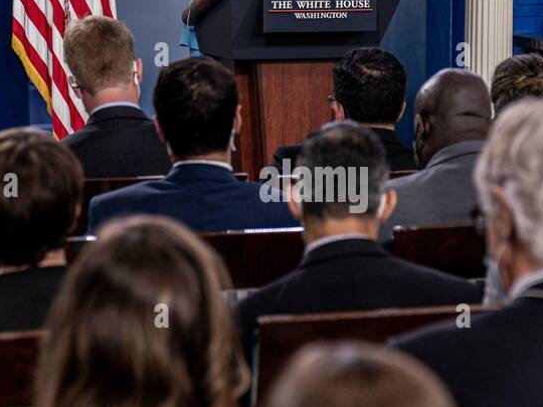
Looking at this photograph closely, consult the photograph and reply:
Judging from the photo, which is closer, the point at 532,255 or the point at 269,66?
the point at 532,255

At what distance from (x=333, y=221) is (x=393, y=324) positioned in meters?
0.41

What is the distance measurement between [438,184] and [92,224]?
0.92m

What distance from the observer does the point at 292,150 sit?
13.7 ft

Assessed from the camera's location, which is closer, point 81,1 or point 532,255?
point 532,255

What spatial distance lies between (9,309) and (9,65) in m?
5.81

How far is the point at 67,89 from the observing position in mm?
7406

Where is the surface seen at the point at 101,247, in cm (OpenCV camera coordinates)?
(-22, 6, 167)

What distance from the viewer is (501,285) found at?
2.60 m

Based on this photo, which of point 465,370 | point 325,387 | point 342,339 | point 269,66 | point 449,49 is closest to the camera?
point 325,387

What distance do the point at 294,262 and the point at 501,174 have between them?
3.51 feet

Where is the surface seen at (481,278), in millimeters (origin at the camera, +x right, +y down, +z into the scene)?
(501, 180, 3087)

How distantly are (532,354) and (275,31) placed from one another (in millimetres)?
3400

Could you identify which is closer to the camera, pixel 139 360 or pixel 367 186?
pixel 139 360

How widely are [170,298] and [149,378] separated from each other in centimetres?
10

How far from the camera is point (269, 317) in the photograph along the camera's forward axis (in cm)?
226

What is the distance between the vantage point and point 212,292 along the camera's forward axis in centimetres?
166

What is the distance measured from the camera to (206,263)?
167cm

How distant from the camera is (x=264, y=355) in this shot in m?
2.21

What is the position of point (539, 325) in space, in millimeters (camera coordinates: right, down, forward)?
(396, 180, 1903)

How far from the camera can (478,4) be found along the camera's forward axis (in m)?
8.20

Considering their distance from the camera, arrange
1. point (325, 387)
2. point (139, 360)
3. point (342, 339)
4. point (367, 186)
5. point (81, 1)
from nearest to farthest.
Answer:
point (325, 387) < point (139, 360) < point (342, 339) < point (367, 186) < point (81, 1)

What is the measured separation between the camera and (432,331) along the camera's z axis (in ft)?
6.25
